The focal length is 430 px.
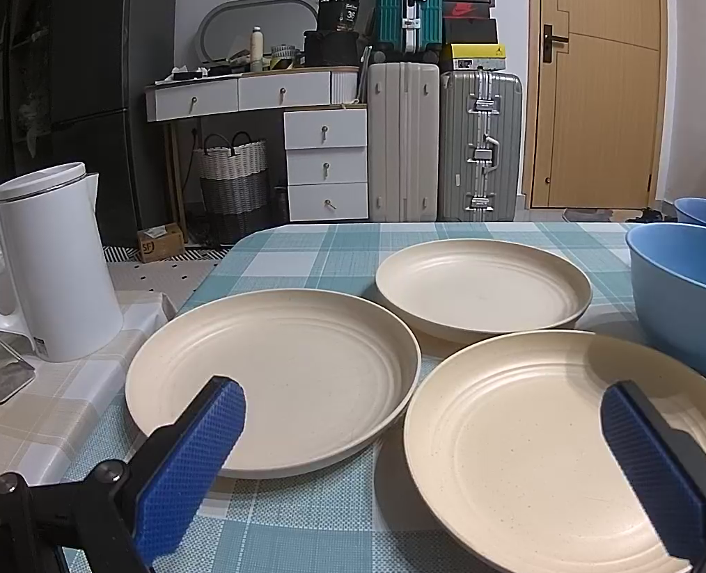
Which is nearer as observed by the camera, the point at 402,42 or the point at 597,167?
the point at 402,42

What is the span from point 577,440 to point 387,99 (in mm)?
1968

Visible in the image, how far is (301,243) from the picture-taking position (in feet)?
2.01

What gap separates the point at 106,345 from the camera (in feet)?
1.77

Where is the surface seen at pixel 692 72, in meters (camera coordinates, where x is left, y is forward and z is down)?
(-2.408, 2.050, -1.541)

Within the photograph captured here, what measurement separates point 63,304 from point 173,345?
29.0 cm

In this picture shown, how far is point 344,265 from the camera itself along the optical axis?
1.736 ft

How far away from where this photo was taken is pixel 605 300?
0.41m

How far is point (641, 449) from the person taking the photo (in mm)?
76

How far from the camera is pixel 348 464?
0.810ft

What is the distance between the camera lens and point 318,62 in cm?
193.4

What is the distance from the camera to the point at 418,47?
6.211ft

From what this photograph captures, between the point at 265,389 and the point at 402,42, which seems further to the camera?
the point at 402,42

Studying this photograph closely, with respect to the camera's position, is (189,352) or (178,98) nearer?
(189,352)

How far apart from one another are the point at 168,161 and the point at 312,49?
100.8 centimetres

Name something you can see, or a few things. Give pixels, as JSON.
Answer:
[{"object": "white kettle", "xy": [50, 261]}]

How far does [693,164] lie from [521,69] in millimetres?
1498

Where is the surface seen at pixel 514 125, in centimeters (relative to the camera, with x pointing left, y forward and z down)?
(-81.0, 194.7, -82.2)
